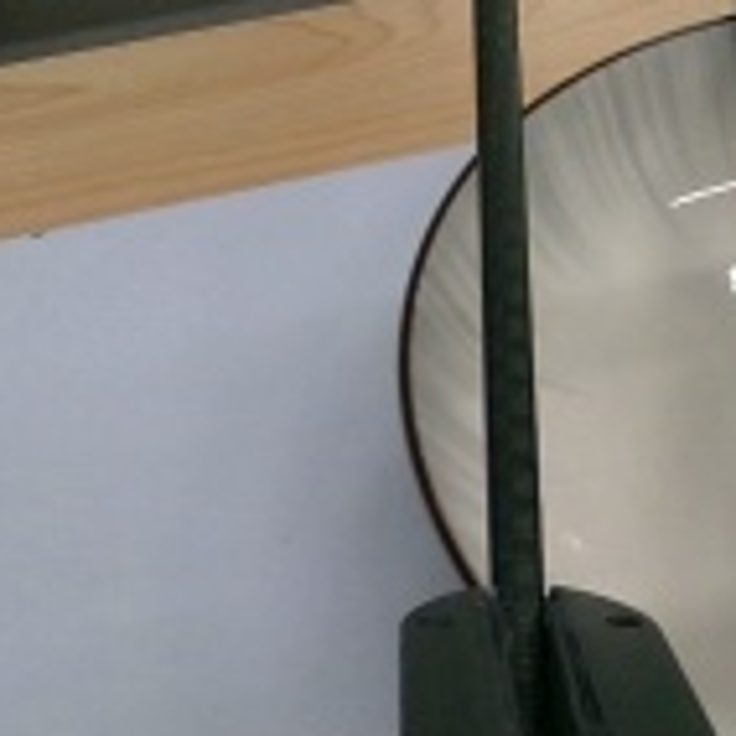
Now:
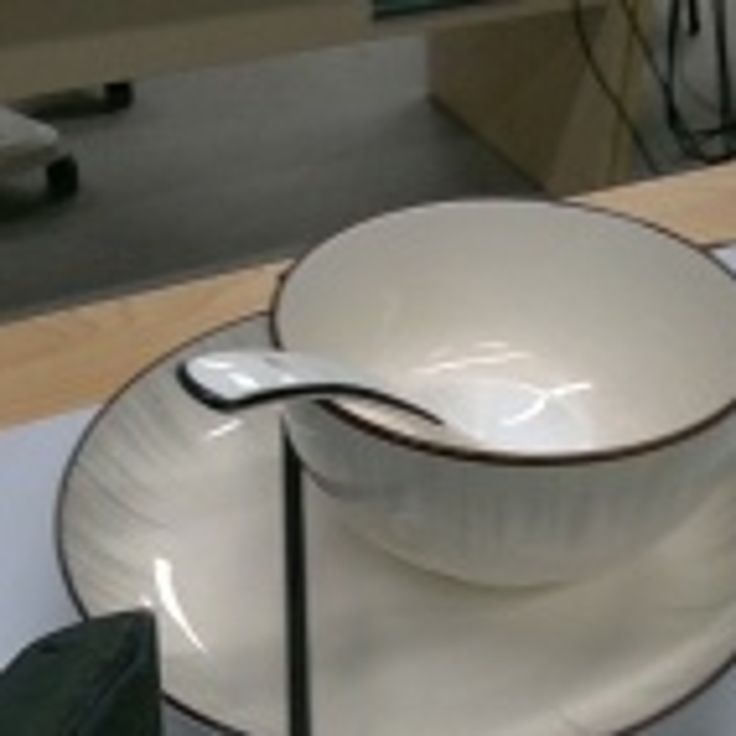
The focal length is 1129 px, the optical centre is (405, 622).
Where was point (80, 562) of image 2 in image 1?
[434, 445]
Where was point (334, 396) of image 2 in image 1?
out of view
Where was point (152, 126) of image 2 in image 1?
out of view
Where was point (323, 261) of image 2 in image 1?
out of view
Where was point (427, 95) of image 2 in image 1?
out of view
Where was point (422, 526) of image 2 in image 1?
out of view
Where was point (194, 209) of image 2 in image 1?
out of view
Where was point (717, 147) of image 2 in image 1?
out of view
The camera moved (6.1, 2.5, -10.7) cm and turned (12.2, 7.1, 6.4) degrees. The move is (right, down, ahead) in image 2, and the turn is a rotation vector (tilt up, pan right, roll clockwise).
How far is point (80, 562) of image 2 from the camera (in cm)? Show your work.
In image 1: (434, 445)
Lens distortion: small
With the camera's turn undone = (434, 445) rotated by (-12.2, -7.1, -6.4) degrees = (287, 692)
Disparity in x = 287 - 80 = 207 px
Pixels from centre = 287 - 405 = -118 px
Depth = (focal length * move right - pixels from centre * move ahead) / disparity = (1129 * 6.1 - (-118) * (-10.7)) / 207 = (6886.9 - 1262.6) / 207 = 5624.3 / 207 = 27.2 cm
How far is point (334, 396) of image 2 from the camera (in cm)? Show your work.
In image 1: out of view, so can't triangulate
Estimated depth: about 23.1 cm
